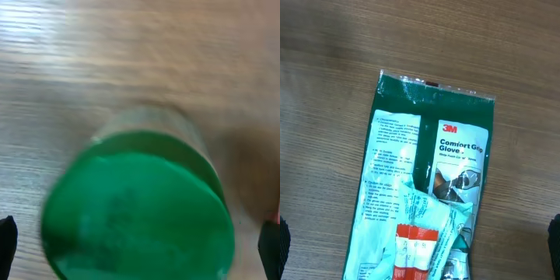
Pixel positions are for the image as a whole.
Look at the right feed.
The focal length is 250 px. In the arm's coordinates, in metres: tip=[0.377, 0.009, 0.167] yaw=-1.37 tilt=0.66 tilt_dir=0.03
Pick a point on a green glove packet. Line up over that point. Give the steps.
Green glove packet: pixel (428, 156)
Where the gripper would land: (401, 206)
Error right in the picture ~ 0.029 m
Error up in the picture ~ 0.050 m
Picture right, in the arm's axes = (cos(yaw), sin(yaw)) = (cos(-1.37), sin(-1.37)) = (0.199, -0.980)
Picture up, in the arm's axes = (-sin(yaw), cos(yaw)) = (0.980, 0.199)
Move = error right * picture right + error up * picture up = 0.029 * (0.199, -0.980) + 0.050 * (0.980, 0.199) = (0.055, -0.018) m
Goal = tip + move = (0.377, 0.009) + (0.055, -0.018) = (0.432, -0.009) m
Distance to move = sqrt(0.055**2 + (-0.018)**2) = 0.058 m
Lined up to begin with (within 0.02 m)? 0.058 >= 0.02, so no
